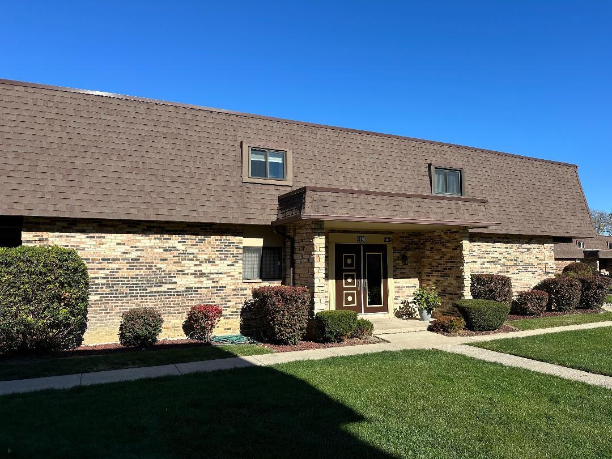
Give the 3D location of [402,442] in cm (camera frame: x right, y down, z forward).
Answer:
(103, 229, 463)

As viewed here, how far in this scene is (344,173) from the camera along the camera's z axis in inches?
527

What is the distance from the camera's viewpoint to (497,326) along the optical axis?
39.7 ft

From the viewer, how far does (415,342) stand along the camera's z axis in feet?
34.6

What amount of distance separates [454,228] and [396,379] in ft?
24.6

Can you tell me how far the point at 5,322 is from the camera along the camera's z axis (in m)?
8.45

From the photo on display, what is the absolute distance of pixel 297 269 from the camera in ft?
37.7

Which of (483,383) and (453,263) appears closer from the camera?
(483,383)

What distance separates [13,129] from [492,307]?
43.0ft

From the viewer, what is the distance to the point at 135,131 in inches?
452

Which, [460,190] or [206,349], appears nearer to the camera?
[206,349]

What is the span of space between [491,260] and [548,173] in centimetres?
523

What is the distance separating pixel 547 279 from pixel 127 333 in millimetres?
14567

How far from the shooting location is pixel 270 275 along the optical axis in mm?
12328

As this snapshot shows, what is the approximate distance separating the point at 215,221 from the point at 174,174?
1.68m

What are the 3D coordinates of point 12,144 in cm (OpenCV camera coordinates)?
(-689, -200, 1012)

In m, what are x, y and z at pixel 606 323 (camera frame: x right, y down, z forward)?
(9.11, 2.86, 13.05)

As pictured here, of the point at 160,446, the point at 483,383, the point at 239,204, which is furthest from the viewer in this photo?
the point at 239,204

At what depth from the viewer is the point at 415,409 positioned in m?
5.66

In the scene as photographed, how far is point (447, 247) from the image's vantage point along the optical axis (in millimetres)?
13672

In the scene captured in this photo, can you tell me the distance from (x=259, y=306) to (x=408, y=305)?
5.94m

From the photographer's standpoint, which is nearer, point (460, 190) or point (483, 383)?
point (483, 383)

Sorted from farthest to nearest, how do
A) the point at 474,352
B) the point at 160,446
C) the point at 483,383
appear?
1. the point at 474,352
2. the point at 483,383
3. the point at 160,446
